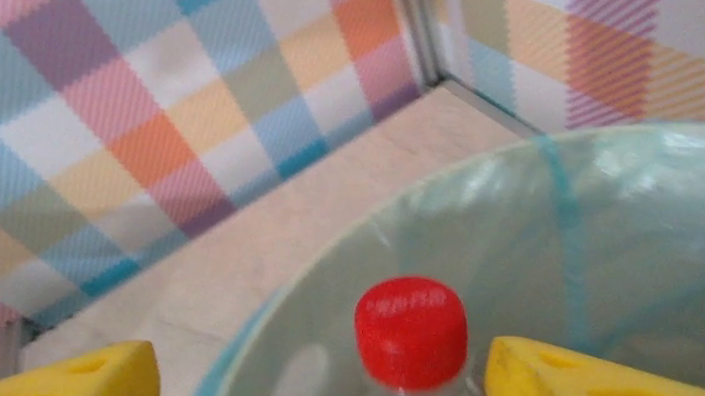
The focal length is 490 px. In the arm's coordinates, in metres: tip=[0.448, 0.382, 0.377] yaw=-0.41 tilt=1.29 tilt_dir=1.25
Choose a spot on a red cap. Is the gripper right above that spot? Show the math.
Red cap: at (412, 334)
Going straight down, the gripper lands: below the image
Error right in the image ≈ 0.017 m
Error up in the image ≈ 0.005 m
Image right, in the arm's axes = (cos(yaw), sin(yaw)) = (cos(-0.41), sin(-0.41)) = (0.917, -0.399)
Image up, in the arm's axes = (-sin(yaw), cos(yaw)) = (0.399, 0.917)
Move = error right × image right + error up × image up = 0.017 × (0.917, -0.399) + 0.005 × (0.399, 0.917) = (0.018, -0.002) m
Target = tip + move = (0.448, 0.382) + (0.018, -0.002) = (0.466, 0.380) m
Distance to move = √(0.018² + (-0.002)²) = 0.018 m
Lined up (within 0.02 m)? 0.018 < 0.02, so yes
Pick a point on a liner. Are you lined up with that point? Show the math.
Liner: at (616, 242)
Going straight down, the gripper lands: below the image
Error right in the image ≈ 0.095 m
Error up in the image ≈ 0.084 m
Image right, in the arm's axes = (cos(yaw), sin(yaw)) = (cos(-0.41), sin(-0.41)) = (0.917, -0.399)
Image up, in the arm's axes = (-sin(yaw), cos(yaw)) = (0.399, 0.917)
Move = error right × image right + error up × image up = 0.095 × (0.917, -0.399) + 0.084 × (0.399, 0.917) = (0.121, 0.039) m
Target = tip + move = (0.448, 0.382) + (0.121, 0.039) = (0.569, 0.421) m
Distance to move = √(0.121² + 0.039²) = 0.127 m
Lined up (within 0.02 m)? 0.127 ≥ 0.02, so no
